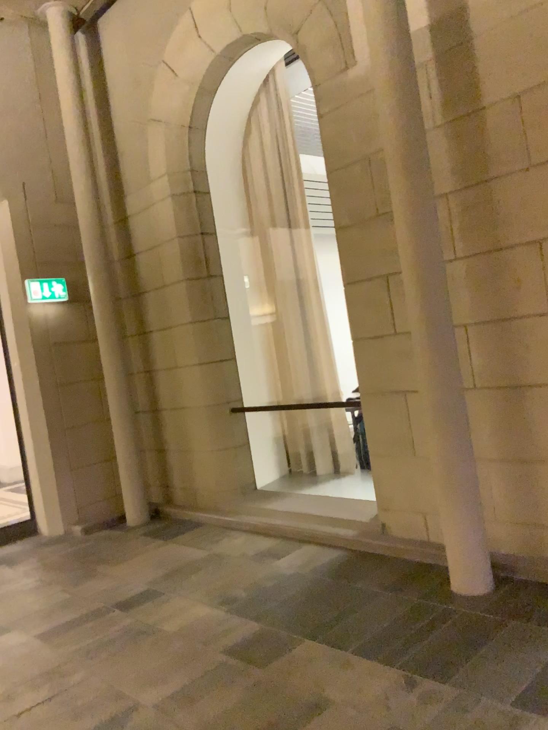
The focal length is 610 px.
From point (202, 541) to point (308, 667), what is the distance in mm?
2094

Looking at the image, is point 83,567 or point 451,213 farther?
point 83,567

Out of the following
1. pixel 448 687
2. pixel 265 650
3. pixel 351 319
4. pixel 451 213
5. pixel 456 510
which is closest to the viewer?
pixel 448 687

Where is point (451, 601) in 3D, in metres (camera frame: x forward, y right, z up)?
(3.07, 0.90, -1.23)

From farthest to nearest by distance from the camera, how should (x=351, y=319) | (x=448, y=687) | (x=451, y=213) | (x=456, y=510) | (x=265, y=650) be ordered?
(x=351, y=319) → (x=451, y=213) → (x=456, y=510) → (x=265, y=650) → (x=448, y=687)

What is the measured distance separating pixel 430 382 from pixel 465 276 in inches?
34.0

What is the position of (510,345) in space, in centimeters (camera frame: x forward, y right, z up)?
(342, 134, 7)

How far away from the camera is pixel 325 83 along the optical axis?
4.14 metres

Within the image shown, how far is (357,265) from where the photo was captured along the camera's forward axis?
412 centimetres

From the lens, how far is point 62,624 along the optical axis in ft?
11.5

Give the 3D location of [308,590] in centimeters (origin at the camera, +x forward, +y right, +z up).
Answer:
(347, 20, -133)

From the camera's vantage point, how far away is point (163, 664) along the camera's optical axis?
289 cm

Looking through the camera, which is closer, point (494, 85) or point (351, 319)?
point (494, 85)

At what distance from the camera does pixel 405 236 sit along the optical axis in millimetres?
3152

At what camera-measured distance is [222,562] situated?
416cm

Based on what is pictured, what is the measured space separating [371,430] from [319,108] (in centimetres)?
226

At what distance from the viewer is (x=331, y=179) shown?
4.18m

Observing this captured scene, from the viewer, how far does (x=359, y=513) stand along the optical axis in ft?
14.8

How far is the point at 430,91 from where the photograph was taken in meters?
3.54

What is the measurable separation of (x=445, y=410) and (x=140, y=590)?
2226 mm

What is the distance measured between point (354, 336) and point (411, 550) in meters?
1.46

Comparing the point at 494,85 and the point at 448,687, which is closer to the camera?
the point at 448,687

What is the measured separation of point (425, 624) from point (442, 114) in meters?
2.76
